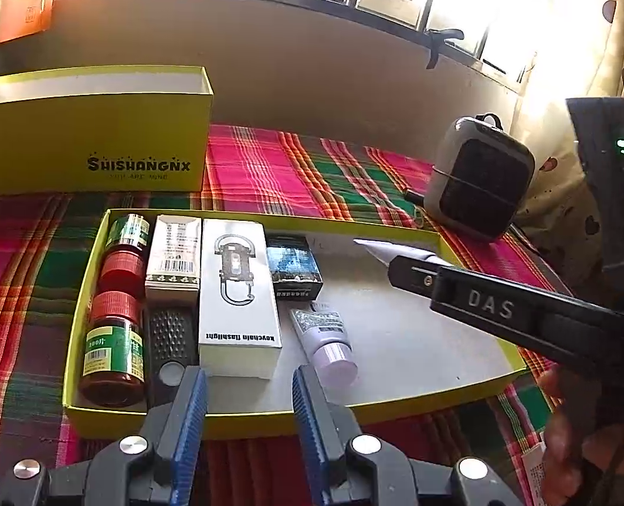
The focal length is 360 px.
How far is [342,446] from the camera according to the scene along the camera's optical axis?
0.077 m

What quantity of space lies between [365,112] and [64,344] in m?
0.598

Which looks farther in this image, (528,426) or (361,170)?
(361,170)

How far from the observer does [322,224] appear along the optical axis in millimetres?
277

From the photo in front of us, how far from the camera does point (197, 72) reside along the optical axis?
36.3cm

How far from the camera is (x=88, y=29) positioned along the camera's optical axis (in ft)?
1.368

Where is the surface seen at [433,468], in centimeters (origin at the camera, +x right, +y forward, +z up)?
(3.1, 7.2, -5.0)

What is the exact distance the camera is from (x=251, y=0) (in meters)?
0.470

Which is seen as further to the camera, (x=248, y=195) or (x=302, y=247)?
(x=248, y=195)

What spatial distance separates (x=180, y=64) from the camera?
1.650ft

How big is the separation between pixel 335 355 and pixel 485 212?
29.9cm

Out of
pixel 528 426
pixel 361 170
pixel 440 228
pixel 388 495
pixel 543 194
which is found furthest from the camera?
pixel 543 194

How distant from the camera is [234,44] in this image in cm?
50.7

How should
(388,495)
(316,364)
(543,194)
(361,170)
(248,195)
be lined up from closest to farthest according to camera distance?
1. (388,495)
2. (316,364)
3. (248,195)
4. (361,170)
5. (543,194)

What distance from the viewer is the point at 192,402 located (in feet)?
0.302

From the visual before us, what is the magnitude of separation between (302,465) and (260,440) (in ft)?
0.083

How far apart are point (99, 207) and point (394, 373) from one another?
0.869ft

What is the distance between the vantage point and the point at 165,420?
0.082 metres

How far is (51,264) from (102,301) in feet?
0.282

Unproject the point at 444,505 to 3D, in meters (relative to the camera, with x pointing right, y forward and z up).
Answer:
(0.033, 0.063, -0.056)

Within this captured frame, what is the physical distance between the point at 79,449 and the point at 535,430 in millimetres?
303

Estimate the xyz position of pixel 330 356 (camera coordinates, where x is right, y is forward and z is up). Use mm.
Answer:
(11, 184, -54)
